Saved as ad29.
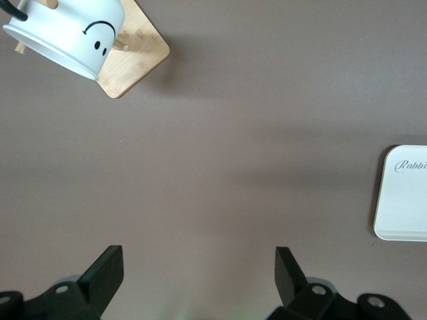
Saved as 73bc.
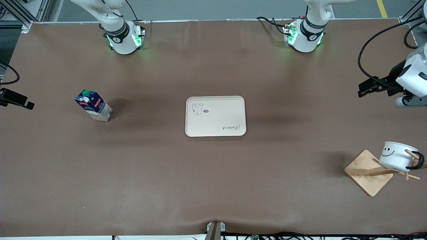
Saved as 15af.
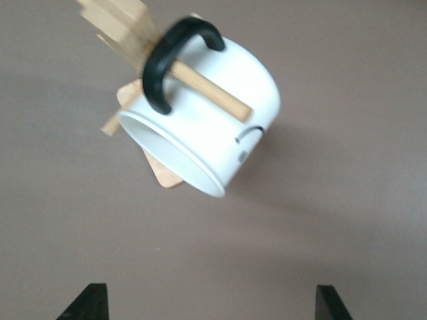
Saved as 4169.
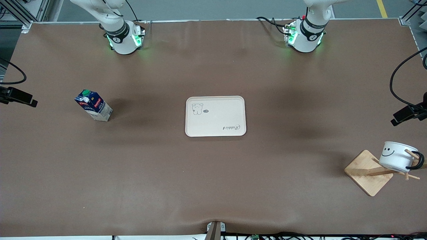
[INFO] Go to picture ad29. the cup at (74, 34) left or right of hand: Left.
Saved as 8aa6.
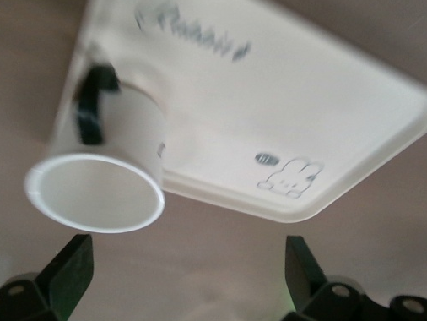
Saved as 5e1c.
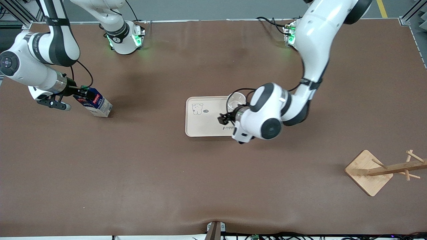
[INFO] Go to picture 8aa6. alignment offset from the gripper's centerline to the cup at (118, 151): Left: 2.0 inches, up: 1.7 inches.
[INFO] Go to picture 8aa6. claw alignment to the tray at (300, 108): Right: 3.6 inches, up: 2.7 inches.
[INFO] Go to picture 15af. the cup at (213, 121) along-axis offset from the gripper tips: 2.8 inches.
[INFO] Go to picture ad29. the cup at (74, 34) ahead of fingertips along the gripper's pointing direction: 4.1 inches.
